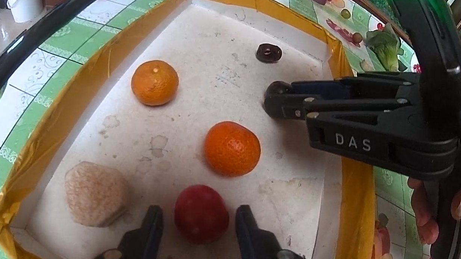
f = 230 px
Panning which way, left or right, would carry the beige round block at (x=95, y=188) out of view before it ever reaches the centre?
right
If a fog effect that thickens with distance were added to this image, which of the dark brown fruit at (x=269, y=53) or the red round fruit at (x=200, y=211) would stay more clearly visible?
the red round fruit
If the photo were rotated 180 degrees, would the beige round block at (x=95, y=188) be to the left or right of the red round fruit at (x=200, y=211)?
right
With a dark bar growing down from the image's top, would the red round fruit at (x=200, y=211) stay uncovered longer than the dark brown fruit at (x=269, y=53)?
yes
